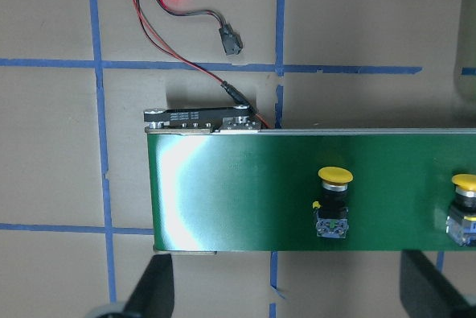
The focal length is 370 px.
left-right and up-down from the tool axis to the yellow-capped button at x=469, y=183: 22.9 centimeters right; 3.6 centimeters down
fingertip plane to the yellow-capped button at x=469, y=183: 26.0 centimeters
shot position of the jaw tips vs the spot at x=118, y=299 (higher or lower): higher
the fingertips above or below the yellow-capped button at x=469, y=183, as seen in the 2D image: below
